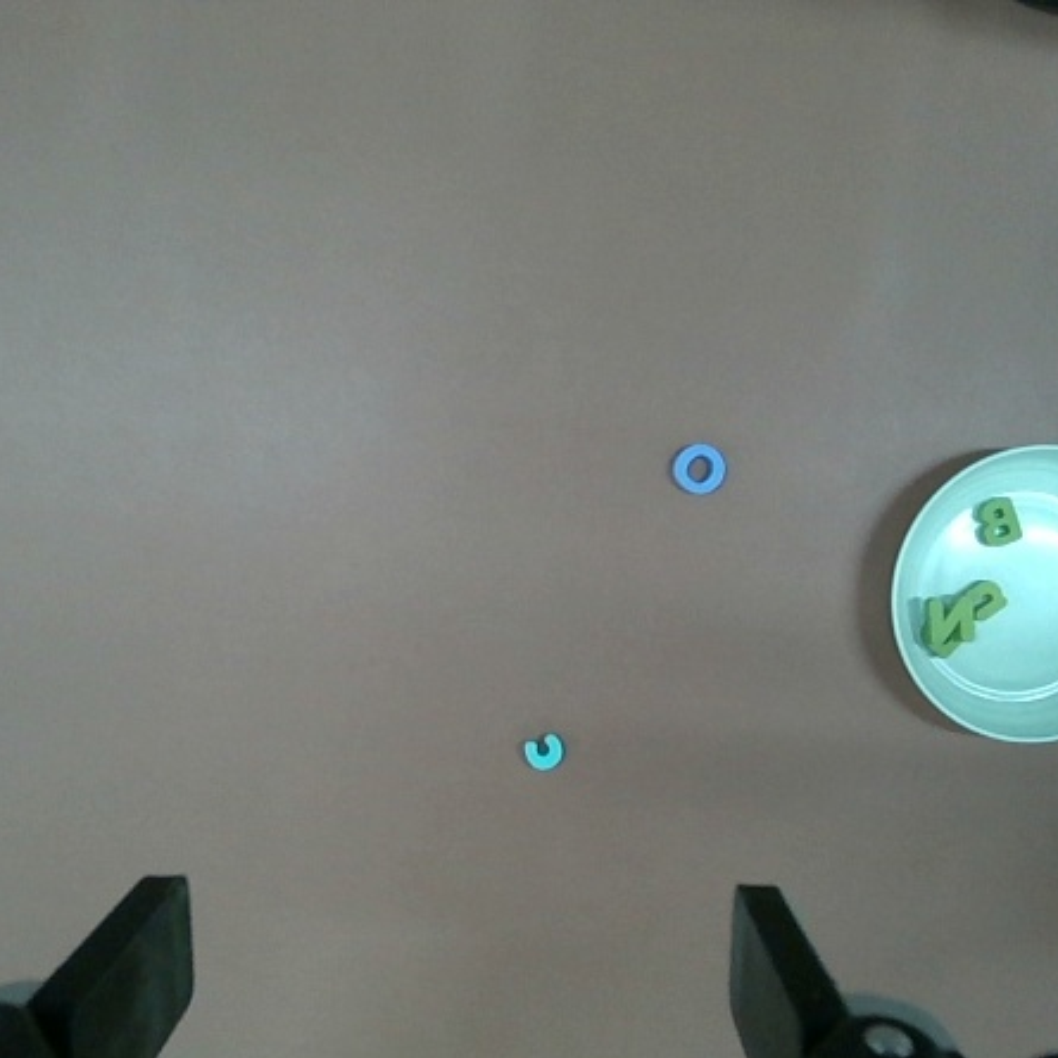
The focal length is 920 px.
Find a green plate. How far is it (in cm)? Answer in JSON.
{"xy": [1040, 569], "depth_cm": 62.8}
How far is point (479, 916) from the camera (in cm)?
63.9
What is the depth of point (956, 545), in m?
0.624
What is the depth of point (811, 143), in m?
0.605
